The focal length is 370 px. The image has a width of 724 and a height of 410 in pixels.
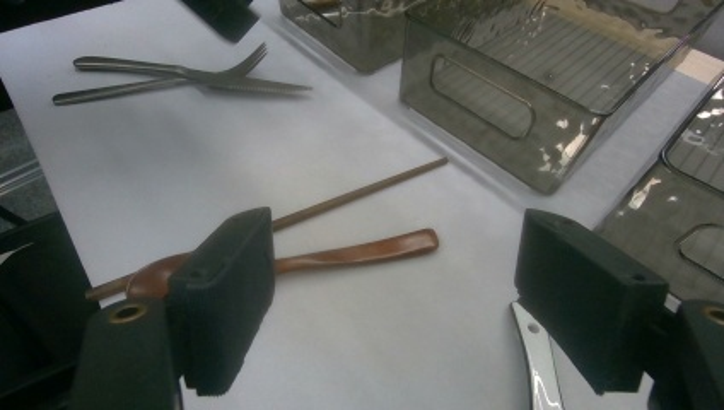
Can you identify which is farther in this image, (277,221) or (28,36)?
(28,36)

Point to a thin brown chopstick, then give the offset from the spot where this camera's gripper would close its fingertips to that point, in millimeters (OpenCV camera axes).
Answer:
(359, 195), offset (-10, -13, 152)

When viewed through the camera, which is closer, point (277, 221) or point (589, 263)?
point (589, 263)

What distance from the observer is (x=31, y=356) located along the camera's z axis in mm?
249

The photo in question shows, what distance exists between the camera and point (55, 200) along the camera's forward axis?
0.858ft

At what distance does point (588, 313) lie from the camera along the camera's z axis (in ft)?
0.25

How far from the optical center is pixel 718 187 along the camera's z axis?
269mm

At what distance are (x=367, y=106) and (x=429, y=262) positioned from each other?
153 millimetres

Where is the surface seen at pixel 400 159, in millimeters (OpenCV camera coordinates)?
(30, -35, 285)

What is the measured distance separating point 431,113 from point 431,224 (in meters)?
0.10

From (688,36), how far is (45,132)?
1.611 ft

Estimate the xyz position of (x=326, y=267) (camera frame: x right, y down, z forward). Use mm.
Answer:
(-21, 38, 229)

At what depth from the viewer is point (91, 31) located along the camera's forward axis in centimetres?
38.7

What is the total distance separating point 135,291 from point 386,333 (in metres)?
0.14

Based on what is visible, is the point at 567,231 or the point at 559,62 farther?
the point at 559,62

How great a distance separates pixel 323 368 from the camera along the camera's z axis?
0.20m

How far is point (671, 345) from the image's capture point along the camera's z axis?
6.3 cm

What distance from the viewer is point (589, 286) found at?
0.243ft
